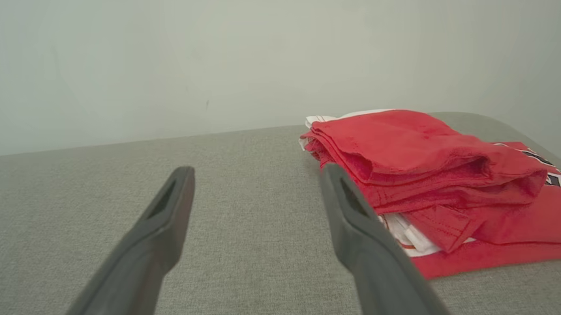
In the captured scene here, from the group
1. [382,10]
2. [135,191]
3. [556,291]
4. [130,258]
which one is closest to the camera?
[130,258]

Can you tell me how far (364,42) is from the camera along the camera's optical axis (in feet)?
1.915

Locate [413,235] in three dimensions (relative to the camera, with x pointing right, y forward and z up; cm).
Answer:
(10.3, 24.9, -6.0)

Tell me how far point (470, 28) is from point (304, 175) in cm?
45.0

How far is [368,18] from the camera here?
1.857ft

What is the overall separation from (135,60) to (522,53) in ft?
2.341

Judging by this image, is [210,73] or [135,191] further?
[210,73]

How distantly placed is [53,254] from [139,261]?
0.280 m

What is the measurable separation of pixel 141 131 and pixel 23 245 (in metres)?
0.392

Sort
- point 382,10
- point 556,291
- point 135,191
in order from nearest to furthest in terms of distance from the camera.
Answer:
point 556,291 < point 135,191 < point 382,10

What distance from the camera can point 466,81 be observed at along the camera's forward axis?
0.619m

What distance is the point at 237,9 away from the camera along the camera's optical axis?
0.556 meters

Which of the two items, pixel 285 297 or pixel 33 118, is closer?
pixel 285 297

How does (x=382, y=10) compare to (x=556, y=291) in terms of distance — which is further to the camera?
(x=382, y=10)

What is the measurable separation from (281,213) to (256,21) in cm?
39.3

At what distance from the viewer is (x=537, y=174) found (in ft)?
0.810

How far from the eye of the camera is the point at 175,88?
617 millimetres

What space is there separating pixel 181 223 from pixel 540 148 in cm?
47.8

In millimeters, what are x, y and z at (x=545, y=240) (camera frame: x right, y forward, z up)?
(203, 245, -64)

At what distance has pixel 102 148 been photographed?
48.5cm

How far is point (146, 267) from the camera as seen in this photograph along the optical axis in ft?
0.232

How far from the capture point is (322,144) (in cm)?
30.7

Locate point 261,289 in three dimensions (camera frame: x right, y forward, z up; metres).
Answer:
(-0.014, 0.237, -0.100)
